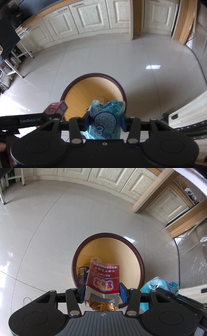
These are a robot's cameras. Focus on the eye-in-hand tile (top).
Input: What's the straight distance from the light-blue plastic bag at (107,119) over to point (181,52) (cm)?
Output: Approximately 99.8 cm.
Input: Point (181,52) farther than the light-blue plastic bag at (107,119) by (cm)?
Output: Approximately 55.3 cm.
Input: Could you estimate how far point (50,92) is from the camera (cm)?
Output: Approximately 69.5 cm.
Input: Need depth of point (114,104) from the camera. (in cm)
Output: Approximately 13.1 cm.
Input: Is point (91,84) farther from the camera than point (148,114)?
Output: Nope.
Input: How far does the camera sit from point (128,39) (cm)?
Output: Approximately 82.9 cm.
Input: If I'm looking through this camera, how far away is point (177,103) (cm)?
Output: Approximately 49.3 cm.
